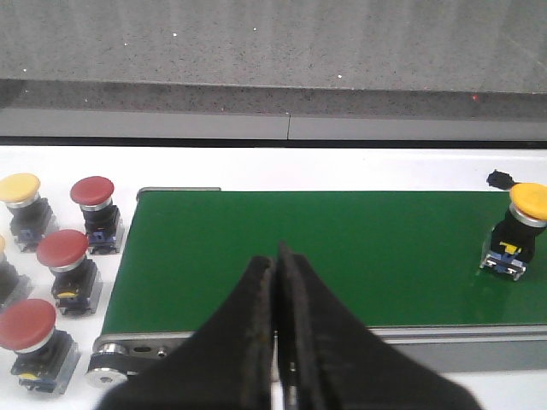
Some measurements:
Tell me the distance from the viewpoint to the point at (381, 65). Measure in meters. Roughly 0.582 m.
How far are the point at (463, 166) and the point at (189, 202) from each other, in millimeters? Straight line: 388 mm.
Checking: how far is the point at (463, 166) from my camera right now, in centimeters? Roughly 57.7 cm from the viewpoint.
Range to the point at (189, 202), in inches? About 15.5 in from the camera.
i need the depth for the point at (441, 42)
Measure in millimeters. 658 mm.
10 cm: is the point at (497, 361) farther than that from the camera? Yes.
